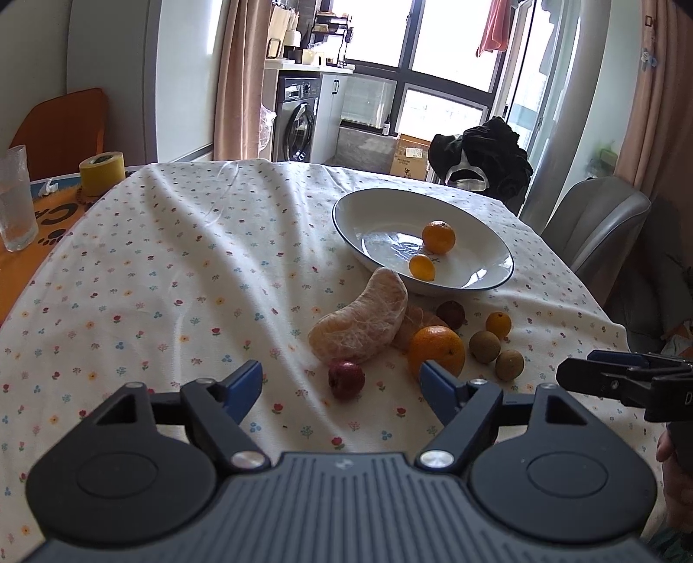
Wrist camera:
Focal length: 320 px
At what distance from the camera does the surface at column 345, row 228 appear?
34.1 cm
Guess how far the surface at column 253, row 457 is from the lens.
5.9 cm
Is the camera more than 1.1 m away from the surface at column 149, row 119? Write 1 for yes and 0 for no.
0
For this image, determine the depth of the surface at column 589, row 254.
79.1 cm
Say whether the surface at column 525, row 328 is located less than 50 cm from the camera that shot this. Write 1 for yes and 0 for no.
1
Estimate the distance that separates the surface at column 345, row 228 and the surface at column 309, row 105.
186.7 cm
